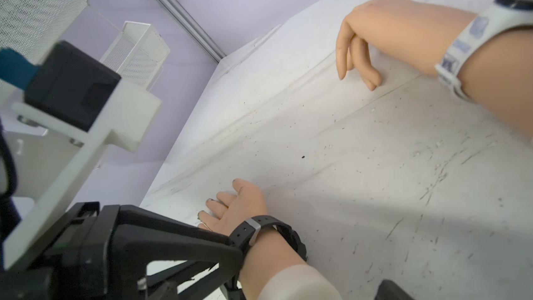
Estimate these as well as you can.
<question>Sweeping the black watch at (244, 236) closer to the white watch at (515, 10): fingers go on which side of the black watch at (244, 236), right or left, in the camera view?</question>
<answer>left</answer>
<question>Which way would a fan aimed from the black watch at (244, 236) at the white watch at (515, 10) push the air, left or right as seen by the camera?</question>
<answer>right</answer>
